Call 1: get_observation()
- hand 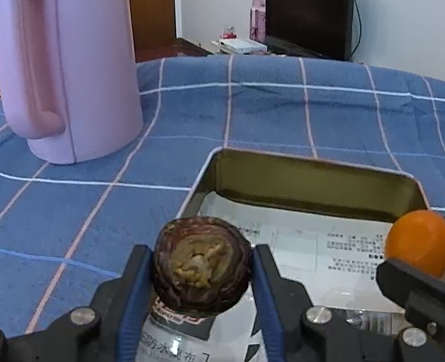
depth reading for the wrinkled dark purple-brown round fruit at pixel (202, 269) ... 10.1 centimetres
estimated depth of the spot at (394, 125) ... 34.1 centimetres
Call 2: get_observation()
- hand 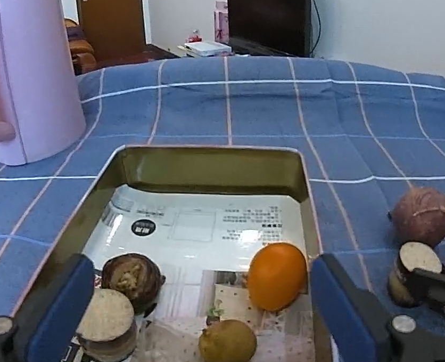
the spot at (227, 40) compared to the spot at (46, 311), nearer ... the spot at (46, 311)
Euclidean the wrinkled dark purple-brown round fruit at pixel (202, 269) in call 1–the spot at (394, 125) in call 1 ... 33.1 centimetres
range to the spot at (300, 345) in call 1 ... 7.3 centimetres
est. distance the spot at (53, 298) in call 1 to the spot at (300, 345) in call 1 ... 15.2 centimetres
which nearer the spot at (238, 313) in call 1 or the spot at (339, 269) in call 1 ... the spot at (238, 313) in call 1
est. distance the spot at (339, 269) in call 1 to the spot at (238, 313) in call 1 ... 7.3 centimetres
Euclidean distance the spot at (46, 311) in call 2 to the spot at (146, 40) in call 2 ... 455.0 centimetres
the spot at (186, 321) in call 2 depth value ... 17.6 centimetres
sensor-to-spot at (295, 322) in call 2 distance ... 17.4 centimetres
